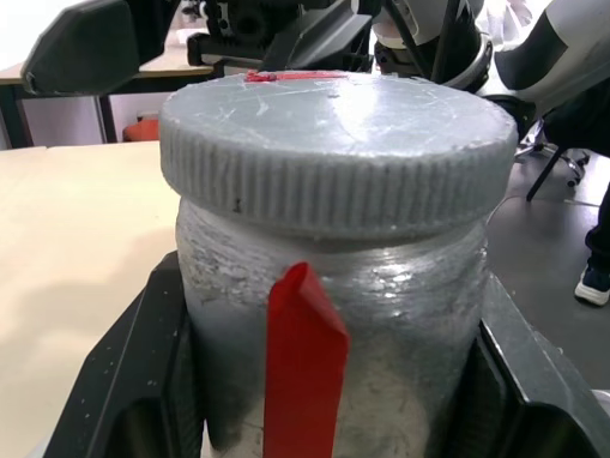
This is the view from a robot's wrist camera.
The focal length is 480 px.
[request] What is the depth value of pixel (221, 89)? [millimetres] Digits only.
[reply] 73
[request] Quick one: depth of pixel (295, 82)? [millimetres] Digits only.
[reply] 80
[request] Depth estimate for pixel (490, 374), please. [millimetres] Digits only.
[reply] 63
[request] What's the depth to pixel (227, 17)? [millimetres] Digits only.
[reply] 165
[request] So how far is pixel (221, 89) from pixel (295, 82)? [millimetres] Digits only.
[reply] 14
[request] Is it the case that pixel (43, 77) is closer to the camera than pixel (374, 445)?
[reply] No
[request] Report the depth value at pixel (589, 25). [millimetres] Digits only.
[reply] 297
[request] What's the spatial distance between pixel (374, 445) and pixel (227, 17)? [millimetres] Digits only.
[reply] 150
